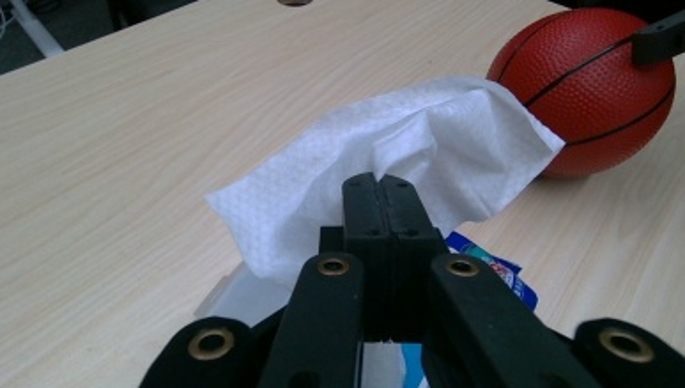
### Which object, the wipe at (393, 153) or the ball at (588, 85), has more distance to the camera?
ball

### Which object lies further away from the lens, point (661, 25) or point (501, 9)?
point (501, 9)

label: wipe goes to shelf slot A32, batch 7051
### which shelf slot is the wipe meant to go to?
it should go to shelf slot A32.

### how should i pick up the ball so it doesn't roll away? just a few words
grip both sides firmly, lift slowly

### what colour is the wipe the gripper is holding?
the wipe is white.

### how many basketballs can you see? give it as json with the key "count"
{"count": 1}

